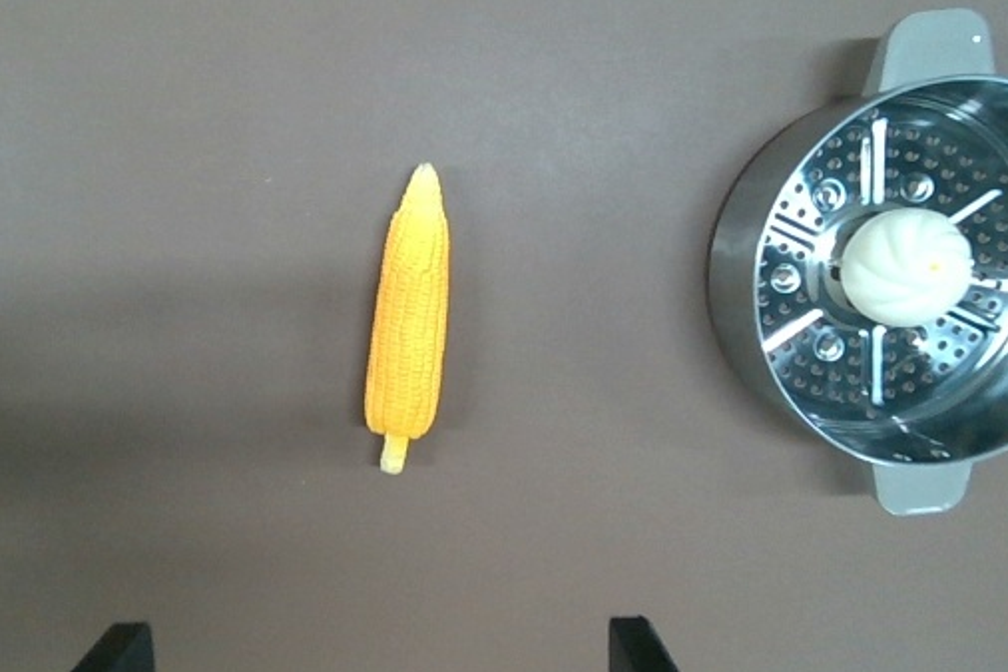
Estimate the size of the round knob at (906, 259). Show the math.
True span ≈ 7.5 cm
Edges: (906, 210), (906, 326)
Span in pixels = 326 - 210 = 116 px
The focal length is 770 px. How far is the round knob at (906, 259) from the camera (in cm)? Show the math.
Distance from the camera = focal length * true span / span in pixels = 770 * 7.5 / 116 = 49.8 cm
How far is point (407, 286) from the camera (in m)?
0.485
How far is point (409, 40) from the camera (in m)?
0.494
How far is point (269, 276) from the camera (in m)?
0.522
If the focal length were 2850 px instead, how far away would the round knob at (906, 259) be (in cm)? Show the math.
Distance from the camera = focal length * true span / span in pixels = 2850 * 7.5 / 116 = 184.3 cm
